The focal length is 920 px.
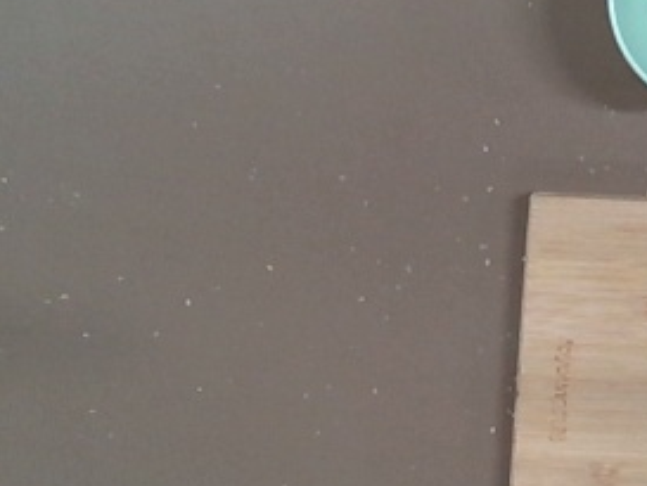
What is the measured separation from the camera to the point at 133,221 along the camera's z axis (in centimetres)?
57.4

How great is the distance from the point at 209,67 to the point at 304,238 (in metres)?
0.111

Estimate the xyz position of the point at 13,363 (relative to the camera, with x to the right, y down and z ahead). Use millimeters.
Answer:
(-189, 75, 607)

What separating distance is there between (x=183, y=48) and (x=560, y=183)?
0.229 meters

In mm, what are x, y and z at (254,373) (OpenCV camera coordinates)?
(-41, 81, 585)

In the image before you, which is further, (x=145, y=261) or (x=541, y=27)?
(x=145, y=261)

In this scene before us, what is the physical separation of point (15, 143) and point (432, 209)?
245 millimetres

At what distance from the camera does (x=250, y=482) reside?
60.4 cm

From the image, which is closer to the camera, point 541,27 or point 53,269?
point 541,27

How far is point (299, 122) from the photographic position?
21.42 inches

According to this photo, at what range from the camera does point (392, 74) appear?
0.529 metres

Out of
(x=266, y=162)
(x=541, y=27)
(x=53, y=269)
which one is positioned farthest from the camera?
(x=53, y=269)

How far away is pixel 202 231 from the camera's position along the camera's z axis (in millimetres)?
569

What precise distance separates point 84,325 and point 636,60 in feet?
1.195

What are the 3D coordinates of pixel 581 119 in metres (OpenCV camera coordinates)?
(0.149, -0.072, 0.518)

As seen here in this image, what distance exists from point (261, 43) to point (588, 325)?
25.0 centimetres

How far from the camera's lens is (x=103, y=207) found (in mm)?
574

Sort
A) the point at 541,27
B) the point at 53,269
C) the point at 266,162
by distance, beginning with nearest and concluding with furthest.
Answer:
the point at 541,27 → the point at 266,162 → the point at 53,269

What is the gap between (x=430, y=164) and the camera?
21.18 inches

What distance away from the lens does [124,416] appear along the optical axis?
23.83 inches

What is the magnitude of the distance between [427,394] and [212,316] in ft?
0.462

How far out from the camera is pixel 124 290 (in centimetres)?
58.5
